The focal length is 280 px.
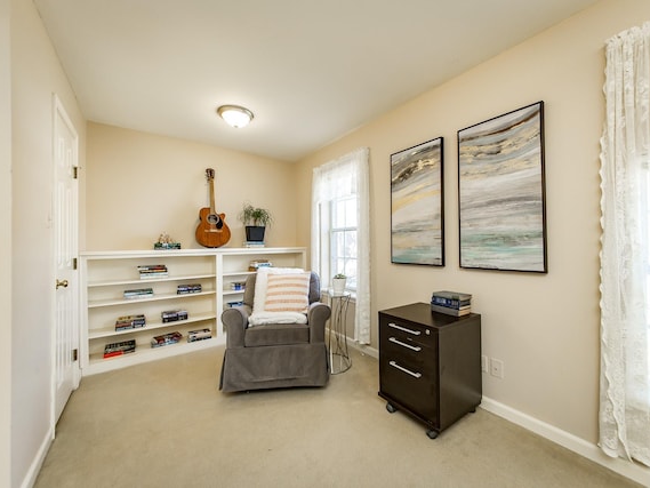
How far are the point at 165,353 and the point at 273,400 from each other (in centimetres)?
156

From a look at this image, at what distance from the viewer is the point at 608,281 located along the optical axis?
1384 millimetres

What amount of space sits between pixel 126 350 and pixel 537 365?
11.4 ft

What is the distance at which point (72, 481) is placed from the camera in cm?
143

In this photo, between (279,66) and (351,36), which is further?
(279,66)

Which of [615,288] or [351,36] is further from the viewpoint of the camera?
[351,36]

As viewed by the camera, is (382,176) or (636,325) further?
(382,176)

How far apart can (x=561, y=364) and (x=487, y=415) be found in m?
0.60

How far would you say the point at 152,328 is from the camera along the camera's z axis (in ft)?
10.0

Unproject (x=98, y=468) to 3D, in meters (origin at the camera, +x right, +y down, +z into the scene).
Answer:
(-1.18, 1.17, 1.52)

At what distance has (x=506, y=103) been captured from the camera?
72.2 inches

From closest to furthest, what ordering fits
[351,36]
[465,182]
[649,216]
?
1. [649,216]
2. [351,36]
3. [465,182]

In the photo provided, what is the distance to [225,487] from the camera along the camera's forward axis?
54.1 inches

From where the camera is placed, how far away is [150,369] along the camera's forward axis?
271 centimetres

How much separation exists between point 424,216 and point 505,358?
1.16 m

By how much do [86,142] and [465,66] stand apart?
3506mm

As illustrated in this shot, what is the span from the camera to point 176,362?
9.36ft

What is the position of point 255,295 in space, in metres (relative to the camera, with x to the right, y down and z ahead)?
(-0.64, 0.48, 2.66)

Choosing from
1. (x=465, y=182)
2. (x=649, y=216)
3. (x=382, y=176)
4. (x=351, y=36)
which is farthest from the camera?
(x=382, y=176)

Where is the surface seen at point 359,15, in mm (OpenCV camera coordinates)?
(193, -1263, 1563)

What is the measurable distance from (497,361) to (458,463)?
71 centimetres

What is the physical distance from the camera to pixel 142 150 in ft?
10.5

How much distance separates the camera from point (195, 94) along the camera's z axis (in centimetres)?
239
